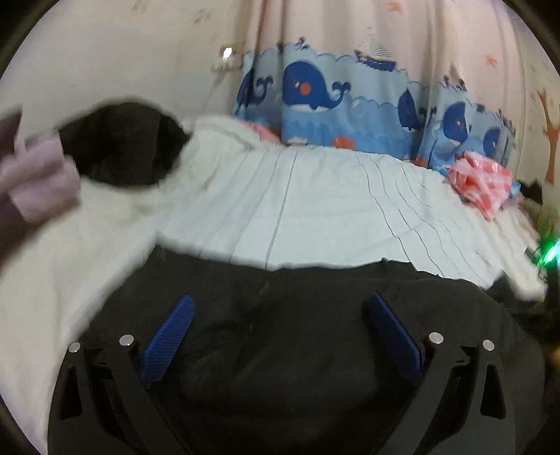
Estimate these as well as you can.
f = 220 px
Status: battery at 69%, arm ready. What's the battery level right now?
69%
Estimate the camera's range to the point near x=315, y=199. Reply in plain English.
Maybe 0.523 m.
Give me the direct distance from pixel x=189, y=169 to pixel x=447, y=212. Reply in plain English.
Around 0.770 m.
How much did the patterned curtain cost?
Can't tell from the photo.
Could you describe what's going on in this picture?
A gripper with black and blue fingers is held over a large black piece of fabric on a white-covered surface, with a patterned curtain and a few other cloth items in the background.
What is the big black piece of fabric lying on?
It is lying on a white-covered surface that looks like a bed.
